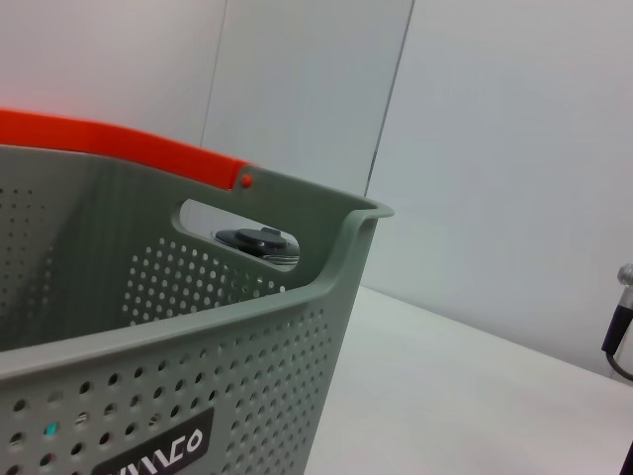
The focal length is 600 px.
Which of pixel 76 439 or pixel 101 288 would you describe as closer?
pixel 76 439

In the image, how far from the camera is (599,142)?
0.77m

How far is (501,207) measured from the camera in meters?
0.82

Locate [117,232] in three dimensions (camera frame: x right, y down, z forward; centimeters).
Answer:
(-14.5, -0.7, 45.5)

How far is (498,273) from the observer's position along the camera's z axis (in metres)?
0.83

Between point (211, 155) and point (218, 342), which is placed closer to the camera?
point (218, 342)

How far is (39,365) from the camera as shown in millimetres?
155

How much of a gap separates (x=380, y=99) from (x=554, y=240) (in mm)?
304

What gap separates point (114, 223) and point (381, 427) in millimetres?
265

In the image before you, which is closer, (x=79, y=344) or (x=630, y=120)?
(x=79, y=344)

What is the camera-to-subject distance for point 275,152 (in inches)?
26.51

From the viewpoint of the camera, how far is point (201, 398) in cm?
22.8

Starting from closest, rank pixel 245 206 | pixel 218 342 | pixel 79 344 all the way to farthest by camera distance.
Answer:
1. pixel 79 344
2. pixel 218 342
3. pixel 245 206

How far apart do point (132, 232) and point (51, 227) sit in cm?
5.5

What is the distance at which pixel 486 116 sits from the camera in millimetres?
816

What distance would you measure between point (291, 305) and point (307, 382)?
0.08 meters

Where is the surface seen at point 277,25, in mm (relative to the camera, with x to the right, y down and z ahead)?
(-33, -217, 607)

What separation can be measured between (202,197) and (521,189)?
52.1 cm

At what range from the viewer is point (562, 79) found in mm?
775

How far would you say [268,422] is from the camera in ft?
0.94

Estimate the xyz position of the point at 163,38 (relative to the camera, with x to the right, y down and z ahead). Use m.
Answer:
(-0.118, -0.164, 0.489)

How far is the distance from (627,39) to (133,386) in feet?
2.50

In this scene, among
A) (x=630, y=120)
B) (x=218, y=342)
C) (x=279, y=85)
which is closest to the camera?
(x=218, y=342)
